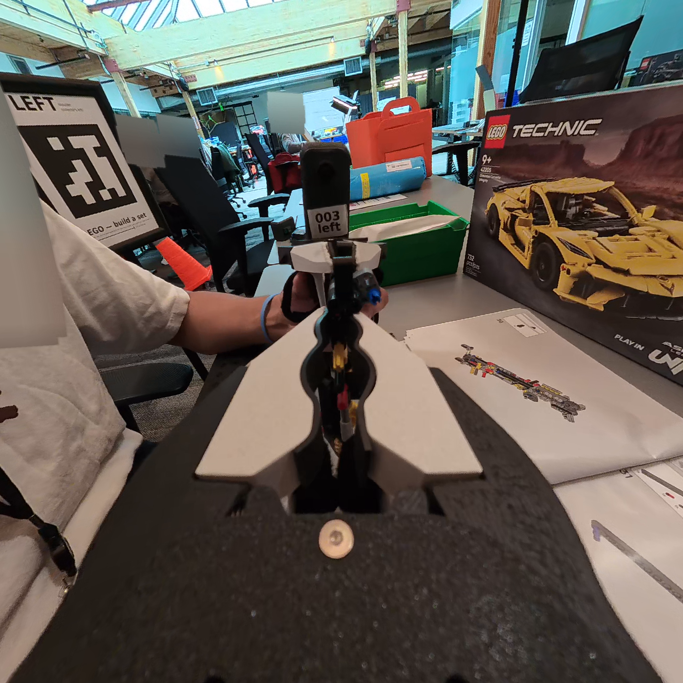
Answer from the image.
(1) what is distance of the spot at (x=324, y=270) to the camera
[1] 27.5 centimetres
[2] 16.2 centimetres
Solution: [2]
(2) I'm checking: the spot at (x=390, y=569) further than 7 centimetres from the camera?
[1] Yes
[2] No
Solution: [2]
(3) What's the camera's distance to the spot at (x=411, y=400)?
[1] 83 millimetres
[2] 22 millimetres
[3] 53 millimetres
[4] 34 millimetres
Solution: [1]
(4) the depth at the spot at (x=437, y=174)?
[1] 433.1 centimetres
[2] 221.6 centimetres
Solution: [1]
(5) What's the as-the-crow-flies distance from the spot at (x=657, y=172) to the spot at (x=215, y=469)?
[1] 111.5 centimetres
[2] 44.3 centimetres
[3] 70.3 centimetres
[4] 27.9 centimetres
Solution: [2]
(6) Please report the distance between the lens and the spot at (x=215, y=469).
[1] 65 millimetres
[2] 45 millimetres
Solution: [1]
